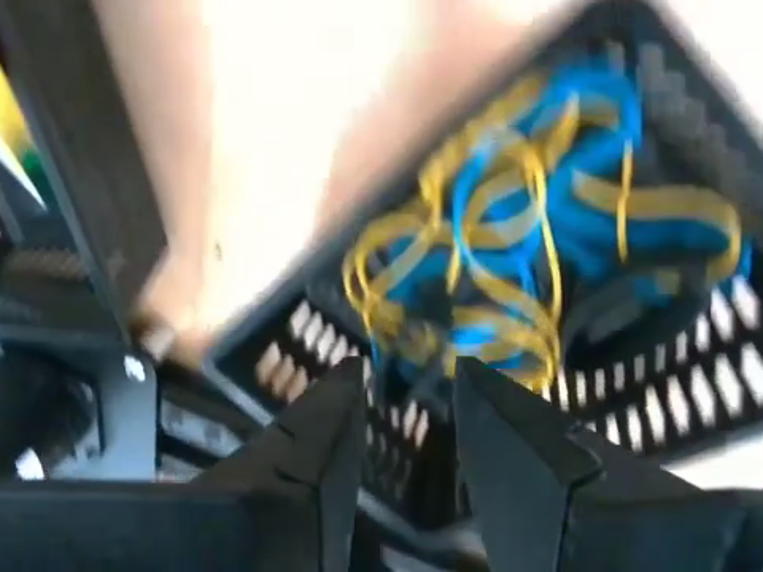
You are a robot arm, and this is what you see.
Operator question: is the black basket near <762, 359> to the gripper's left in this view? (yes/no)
No.
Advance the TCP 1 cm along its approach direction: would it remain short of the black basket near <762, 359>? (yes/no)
Yes.
